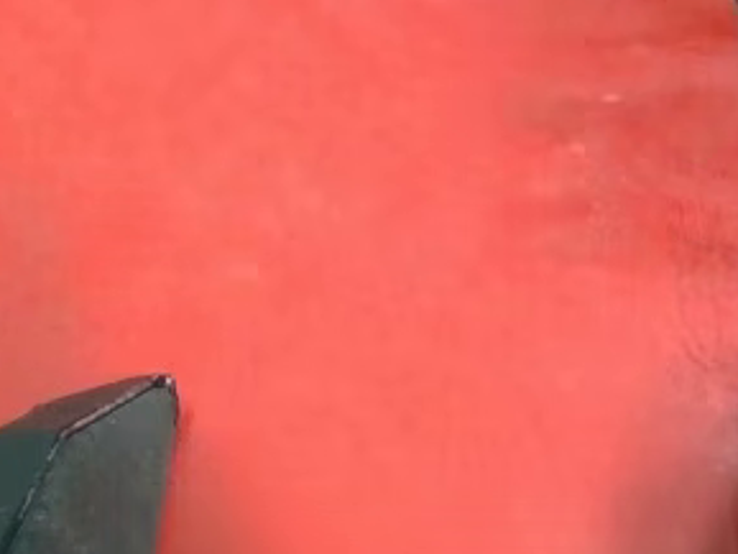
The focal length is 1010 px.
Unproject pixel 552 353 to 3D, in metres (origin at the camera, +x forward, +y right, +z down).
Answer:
(0.115, 0.021, 0.009)

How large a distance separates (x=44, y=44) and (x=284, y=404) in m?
0.057

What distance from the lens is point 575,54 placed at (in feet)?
0.449

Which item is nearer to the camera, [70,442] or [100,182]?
[70,442]

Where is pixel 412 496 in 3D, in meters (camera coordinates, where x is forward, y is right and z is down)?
(0.106, 0.005, 0.023)

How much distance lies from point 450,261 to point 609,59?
1.56 inches

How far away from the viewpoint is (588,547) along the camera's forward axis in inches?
4.18

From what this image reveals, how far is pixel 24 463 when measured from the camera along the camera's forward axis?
76mm

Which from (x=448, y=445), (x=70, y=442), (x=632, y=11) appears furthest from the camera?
(x=632, y=11)

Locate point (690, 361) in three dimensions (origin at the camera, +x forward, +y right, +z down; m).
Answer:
(0.115, 0.037, 0.010)

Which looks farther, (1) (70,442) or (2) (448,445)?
(2) (448,445)

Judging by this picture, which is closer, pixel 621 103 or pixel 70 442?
pixel 70 442

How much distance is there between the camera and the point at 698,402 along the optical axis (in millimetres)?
114

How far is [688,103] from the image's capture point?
134 millimetres

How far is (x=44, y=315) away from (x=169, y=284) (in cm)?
1.4

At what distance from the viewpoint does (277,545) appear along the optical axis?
0.103 meters

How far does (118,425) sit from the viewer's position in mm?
90

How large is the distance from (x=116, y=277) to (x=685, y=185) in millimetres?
70

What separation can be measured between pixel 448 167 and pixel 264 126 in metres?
0.024

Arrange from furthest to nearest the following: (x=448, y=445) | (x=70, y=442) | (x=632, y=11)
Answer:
(x=632, y=11) > (x=448, y=445) > (x=70, y=442)

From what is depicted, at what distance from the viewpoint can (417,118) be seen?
13.0cm

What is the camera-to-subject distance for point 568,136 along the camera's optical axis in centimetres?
13.0

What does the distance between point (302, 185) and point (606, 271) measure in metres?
0.038
